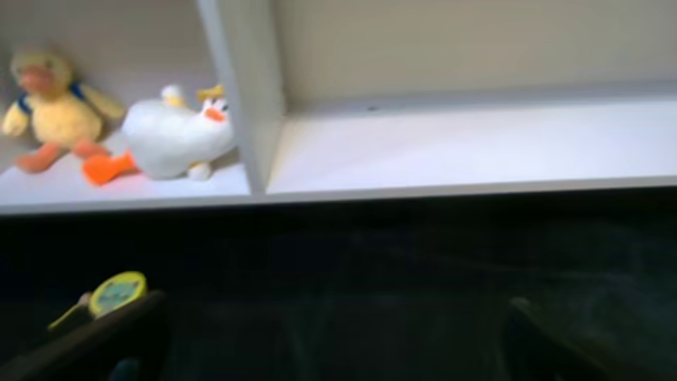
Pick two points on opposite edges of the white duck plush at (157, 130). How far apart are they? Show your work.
Actual span ≈ 7.8 cm
Endpoints: (156, 99), (159, 179)
Span in pixels = √((159 - 156)² + (179 - 99)²) = 80 px
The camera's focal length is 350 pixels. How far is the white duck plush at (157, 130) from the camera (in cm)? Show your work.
Distance from the camera = focal length · actual span / span in pixels = 350 · 7.8 / 80 = 34.1 cm
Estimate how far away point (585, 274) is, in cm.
33.2
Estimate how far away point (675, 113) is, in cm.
38.0
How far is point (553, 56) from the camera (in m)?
0.42
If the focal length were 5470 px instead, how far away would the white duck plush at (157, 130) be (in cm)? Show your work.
Distance from the camera = focal length · actual span / span in pixels = 5470 · 7.8 / 80 = 533.3 cm
